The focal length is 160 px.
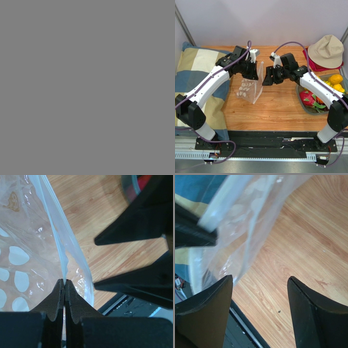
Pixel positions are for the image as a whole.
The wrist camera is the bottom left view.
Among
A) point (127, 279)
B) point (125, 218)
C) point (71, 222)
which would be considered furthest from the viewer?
point (71, 222)

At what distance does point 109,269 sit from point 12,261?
0.254m

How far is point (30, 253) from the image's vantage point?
11.87 inches

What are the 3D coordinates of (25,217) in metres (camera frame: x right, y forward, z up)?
(-0.112, 0.273, 0.081)

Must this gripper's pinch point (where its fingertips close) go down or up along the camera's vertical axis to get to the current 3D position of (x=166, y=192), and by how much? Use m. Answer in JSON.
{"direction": "up", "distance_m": 0.077}

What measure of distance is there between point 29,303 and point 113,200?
1.047ft

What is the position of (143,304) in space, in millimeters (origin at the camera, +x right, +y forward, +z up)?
(180, 521, -138)

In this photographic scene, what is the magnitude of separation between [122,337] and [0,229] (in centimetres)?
29.1

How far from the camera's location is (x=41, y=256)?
0.314 m

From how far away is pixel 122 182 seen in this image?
39.2 cm

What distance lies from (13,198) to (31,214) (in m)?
0.040

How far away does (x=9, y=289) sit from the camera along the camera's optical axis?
298 millimetres

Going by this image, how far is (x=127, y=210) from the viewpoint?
0.535 ft

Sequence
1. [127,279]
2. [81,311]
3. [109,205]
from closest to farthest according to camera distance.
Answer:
[81,311]
[127,279]
[109,205]

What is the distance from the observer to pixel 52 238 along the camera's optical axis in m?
0.313

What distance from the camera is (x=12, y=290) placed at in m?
0.303

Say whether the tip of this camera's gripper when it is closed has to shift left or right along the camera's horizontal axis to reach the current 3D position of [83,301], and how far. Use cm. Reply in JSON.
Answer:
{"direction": "right", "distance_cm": 1.9}

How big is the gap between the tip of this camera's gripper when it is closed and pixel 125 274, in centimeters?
5.6

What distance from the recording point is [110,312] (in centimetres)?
46.9

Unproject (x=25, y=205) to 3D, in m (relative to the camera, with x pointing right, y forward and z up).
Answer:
(-0.108, 0.268, 0.100)

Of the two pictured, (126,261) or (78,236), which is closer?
(78,236)

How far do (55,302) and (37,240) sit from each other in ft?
0.769

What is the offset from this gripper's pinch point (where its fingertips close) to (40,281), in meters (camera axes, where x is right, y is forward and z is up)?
(-0.081, 0.183, -0.023)

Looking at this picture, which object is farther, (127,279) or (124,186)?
(124,186)

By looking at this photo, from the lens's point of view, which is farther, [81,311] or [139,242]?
[139,242]

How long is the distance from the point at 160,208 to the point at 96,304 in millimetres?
335

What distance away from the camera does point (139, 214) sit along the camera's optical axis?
0.157m
